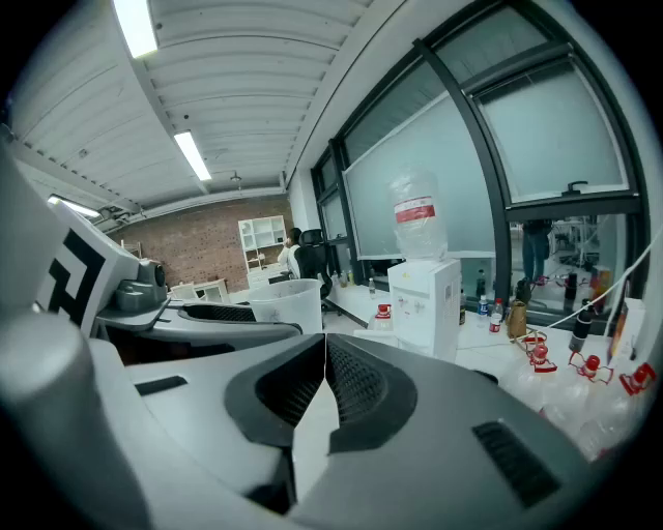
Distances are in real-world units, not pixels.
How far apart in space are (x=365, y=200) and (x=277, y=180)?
263.6 centimetres

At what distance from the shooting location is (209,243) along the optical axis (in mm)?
2949

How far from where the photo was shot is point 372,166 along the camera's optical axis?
153.1 centimetres

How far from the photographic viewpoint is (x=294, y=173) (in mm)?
2895

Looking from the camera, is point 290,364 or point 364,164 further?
point 364,164

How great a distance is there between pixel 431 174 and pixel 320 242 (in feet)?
4.772

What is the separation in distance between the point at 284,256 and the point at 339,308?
111.0 cm

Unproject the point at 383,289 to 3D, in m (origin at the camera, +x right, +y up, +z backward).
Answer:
(0.617, -0.318, -1.774)

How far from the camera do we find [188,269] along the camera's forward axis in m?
2.762

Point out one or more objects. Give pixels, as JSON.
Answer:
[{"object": "cup", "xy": [287, 303]}]

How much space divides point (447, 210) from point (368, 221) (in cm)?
96.3

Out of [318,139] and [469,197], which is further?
[318,139]

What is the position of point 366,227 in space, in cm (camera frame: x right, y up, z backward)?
(43.8, 44.0, -191.0)

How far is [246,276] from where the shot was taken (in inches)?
129.95

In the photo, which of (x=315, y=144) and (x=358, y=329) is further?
(x=315, y=144)

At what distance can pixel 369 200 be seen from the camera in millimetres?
1729

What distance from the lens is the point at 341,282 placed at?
2257 millimetres

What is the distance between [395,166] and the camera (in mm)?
1277
